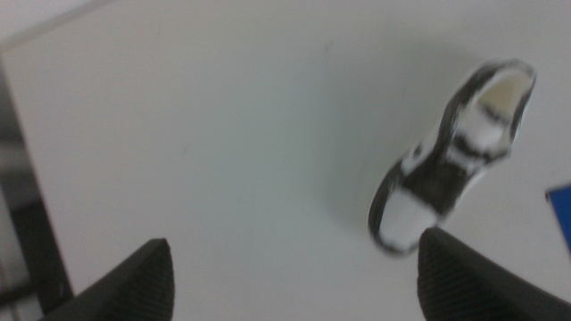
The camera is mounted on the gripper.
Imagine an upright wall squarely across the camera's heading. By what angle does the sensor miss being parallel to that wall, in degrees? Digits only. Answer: 82
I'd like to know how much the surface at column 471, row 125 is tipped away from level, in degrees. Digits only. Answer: 12
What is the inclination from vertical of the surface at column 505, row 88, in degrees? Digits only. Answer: 76
